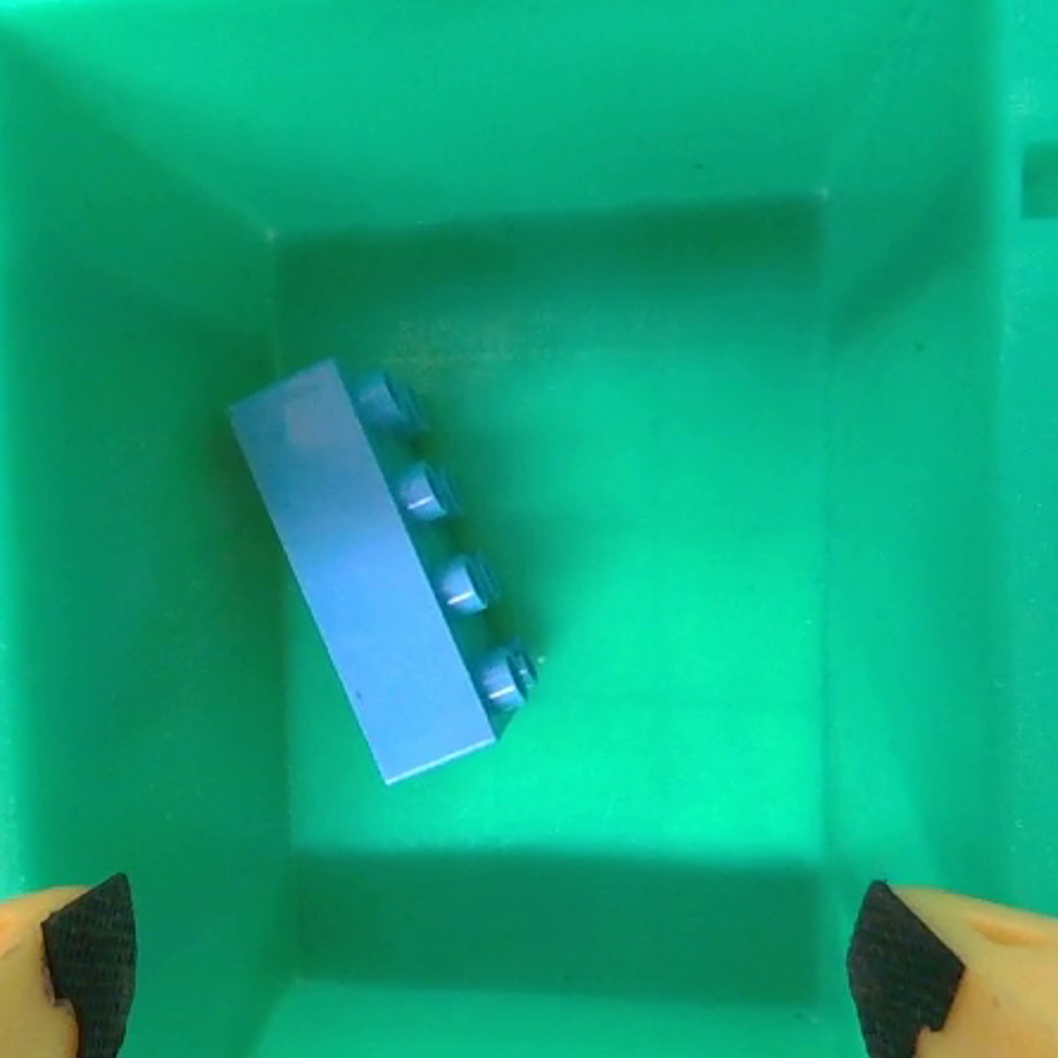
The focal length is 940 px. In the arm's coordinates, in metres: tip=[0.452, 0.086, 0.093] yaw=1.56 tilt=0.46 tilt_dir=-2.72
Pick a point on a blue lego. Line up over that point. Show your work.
Blue lego: at (357, 509)
Spot straight below the gripper: (573, 758)
Offset right in the image ≈ -0.028 m
Offset up in the image ≈ 0.044 m
Image right, in the arm's axes = (cos(yaw), sin(yaw)) = (cos(1.56), sin(1.56)) = (0.011, 1.000)
Image up, in the arm's axes = (-sin(yaw), cos(yaw)) = (-1.000, 0.011)
Move = offset right × image right + offset up × image up = -0.028 × (0.011, 1.000) + 0.044 × (-1.000, 0.011) = (-0.044, -0.028) m
Goal = tip + move = (0.452, 0.086) + (-0.044, -0.028) = (0.408, 0.058) m
Distance to move = √((-0.044)² + (-0.028)²) = 0.052 m
Lined up before moving (within 0.02 m)? 0.052 ≥ 0.02, so no
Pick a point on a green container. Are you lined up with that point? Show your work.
Green container: at (733, 284)
Spot straight below the gripper: (573, 758)
Offset right in the image ≈ 0.028 m
Offset up in the image ≈ 0.083 m
Image right, in the arm's axes = (cos(yaw), sin(yaw)) = (cos(1.56), sin(1.56)) = (0.011, 1.000)
Image up, in the arm's axes = (-sin(yaw), cos(yaw)) = (-1.000, 0.011)
Move = offset right × image right + offset up × image up = 0.028 × (0.011, 1.000) + 0.083 × (-1.000, 0.011) = (-0.083, 0.029) m
Goal = tip + move = (0.452, 0.086) + (-0.083, 0.029) = (0.369, 0.115) m
Distance to move = √((-0.083)² + 0.029²) = 0.088 m
Lined up (within 0.02 m)? 0.088 ≥ 0.02, so no
